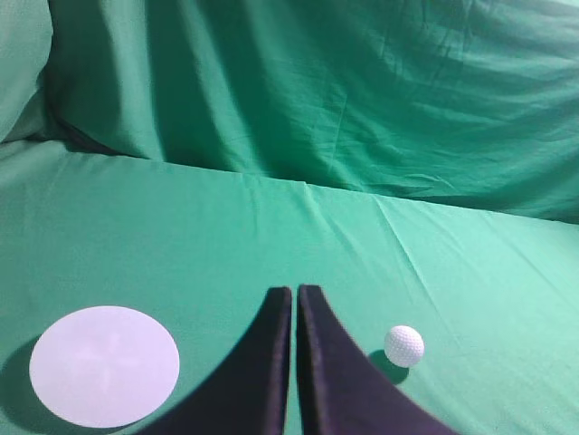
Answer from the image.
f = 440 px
From this vantage point, how far off is the point at (484, 247) (cm)? Round it. Leave out the unit.
Answer:
72
Distance of the point at (73, 343) from camera < 80 cm?
Answer:
yes
From the camera, how far is the point at (133, 324) (cm)? Round it. Leave out the unit.
Answer:
41
Quick check: how far is the point at (133, 324) from the point at (75, 347) (cm)? Round it. Leave out the unit.
Answer:
5
What's the distance to the point at (75, 347) from the camera position (cm)? Round it. Leave out the unit.
Answer:
38
ok so the point at (72, 372) and the point at (517, 315), which one is further away from the camera in this shot
Answer:
point at (517, 315)
What's the distance from my viewpoint to the point at (549, 241) (cm)? Round it. Leave out the unit.
Answer:
80
